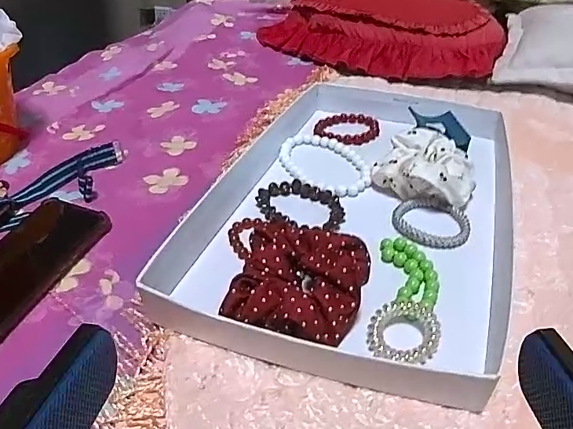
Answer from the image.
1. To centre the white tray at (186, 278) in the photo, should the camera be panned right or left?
left
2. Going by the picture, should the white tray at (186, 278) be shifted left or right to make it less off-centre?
right
